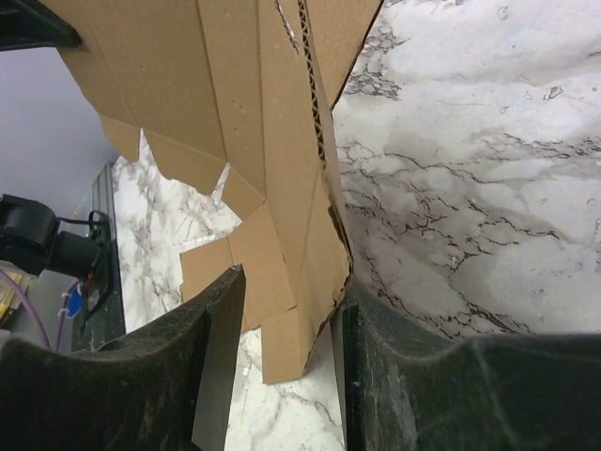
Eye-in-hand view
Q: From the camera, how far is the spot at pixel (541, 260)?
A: 17.2 cm.
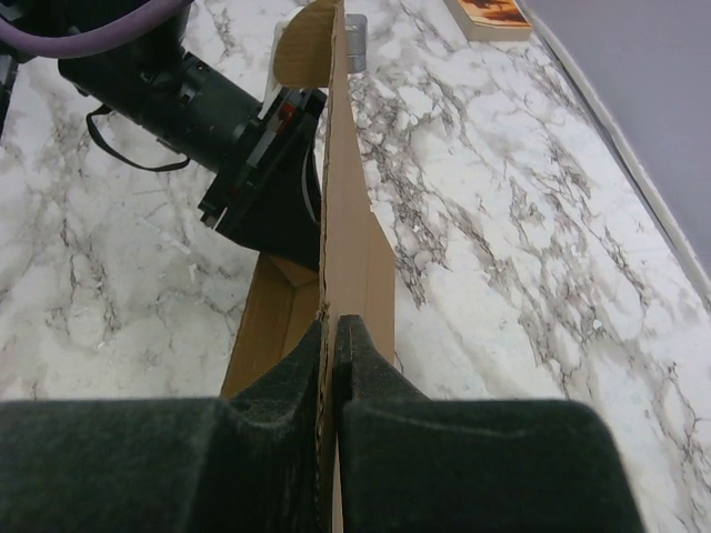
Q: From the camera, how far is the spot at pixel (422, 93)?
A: 56.6 cm.
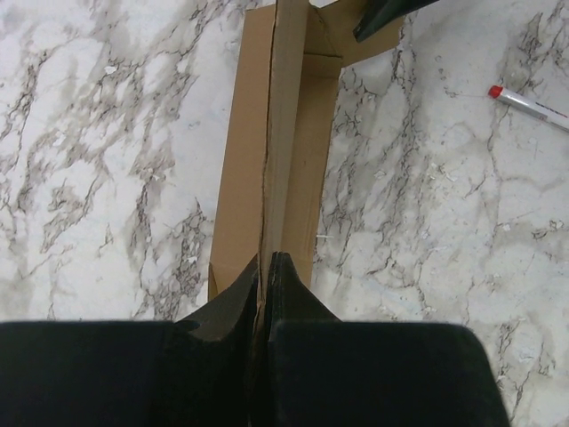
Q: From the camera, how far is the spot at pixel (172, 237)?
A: 33.1 cm.
